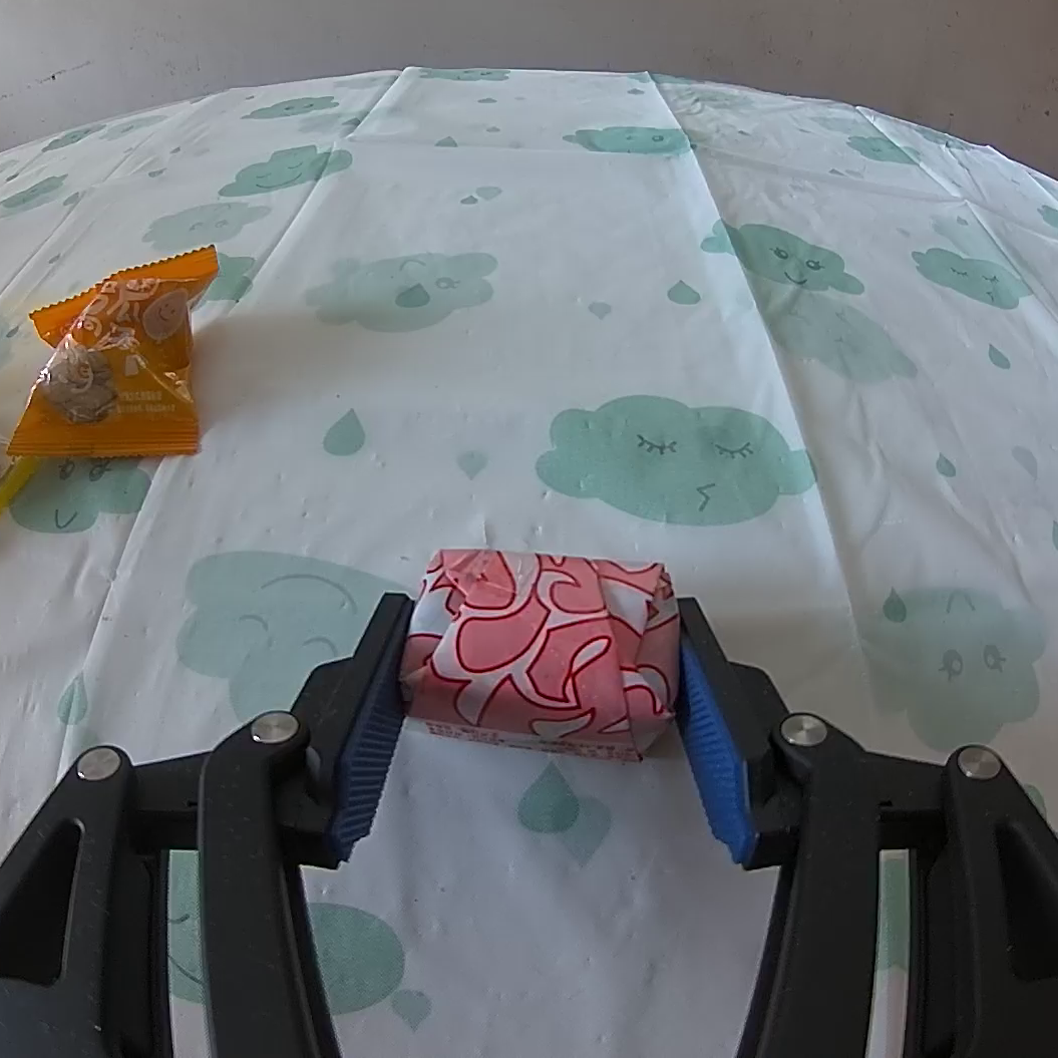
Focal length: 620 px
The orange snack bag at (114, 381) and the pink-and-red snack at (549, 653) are 0.143 meters apart.
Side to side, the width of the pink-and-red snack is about 0.047 meters.
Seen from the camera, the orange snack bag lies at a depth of 0.147 meters.
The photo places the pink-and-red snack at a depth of 0.097 meters.
